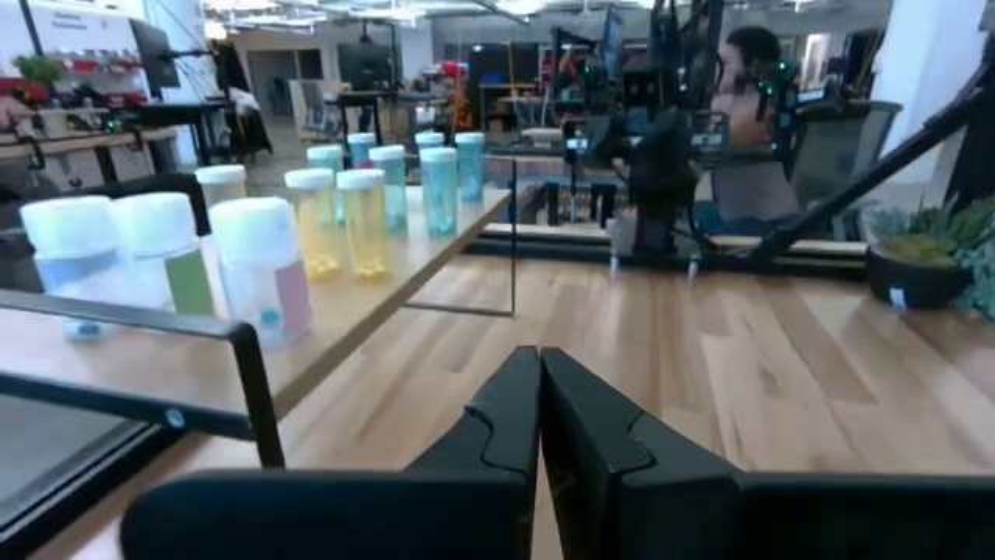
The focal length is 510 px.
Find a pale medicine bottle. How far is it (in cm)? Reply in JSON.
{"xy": [308, 184], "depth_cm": 28.1}
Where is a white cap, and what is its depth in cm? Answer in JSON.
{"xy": [70, 231], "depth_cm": 21.4}
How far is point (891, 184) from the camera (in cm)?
62.6
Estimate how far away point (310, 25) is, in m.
4.307
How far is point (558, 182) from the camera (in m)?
1.752
